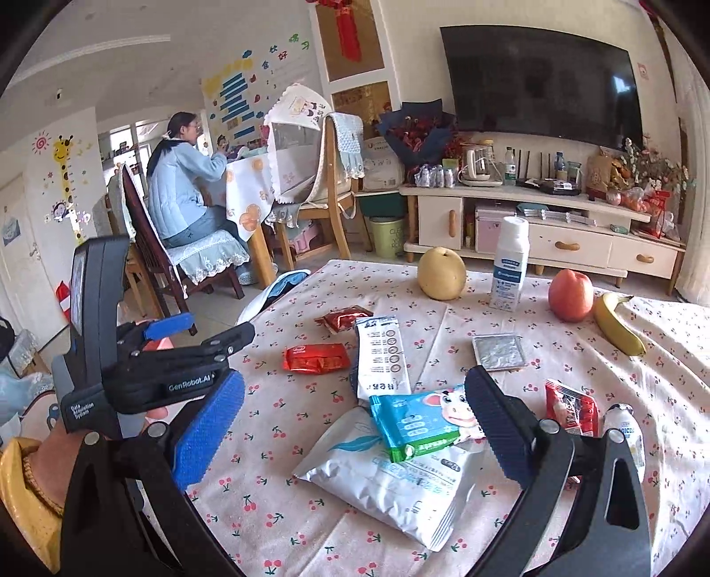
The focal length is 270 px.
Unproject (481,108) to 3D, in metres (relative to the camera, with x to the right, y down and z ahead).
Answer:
(0.689, -1.032, 1.143)

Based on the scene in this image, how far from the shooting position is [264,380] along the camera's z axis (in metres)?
0.32

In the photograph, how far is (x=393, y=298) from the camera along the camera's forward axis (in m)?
0.44

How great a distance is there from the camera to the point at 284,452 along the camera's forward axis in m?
0.23

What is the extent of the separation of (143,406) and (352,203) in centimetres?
162.5

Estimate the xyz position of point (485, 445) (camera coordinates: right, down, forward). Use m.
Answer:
(0.118, 0.139, 0.204)

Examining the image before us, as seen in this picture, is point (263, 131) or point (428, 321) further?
point (263, 131)

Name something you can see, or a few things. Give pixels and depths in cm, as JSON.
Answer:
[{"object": "silver pouch", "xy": [390, 480], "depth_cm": 17.6}, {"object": "blue cow packet", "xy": [421, 417], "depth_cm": 21.2}]

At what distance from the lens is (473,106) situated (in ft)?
3.80

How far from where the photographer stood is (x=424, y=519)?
145mm

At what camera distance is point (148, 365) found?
12.1 centimetres

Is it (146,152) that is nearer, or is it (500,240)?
(500,240)

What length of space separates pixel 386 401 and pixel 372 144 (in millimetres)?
1629

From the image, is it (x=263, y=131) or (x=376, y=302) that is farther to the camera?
(x=263, y=131)

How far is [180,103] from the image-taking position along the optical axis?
9.407 ft

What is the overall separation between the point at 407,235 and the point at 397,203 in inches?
8.40

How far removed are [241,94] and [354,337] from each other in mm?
2556

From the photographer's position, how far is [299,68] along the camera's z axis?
4.904 ft
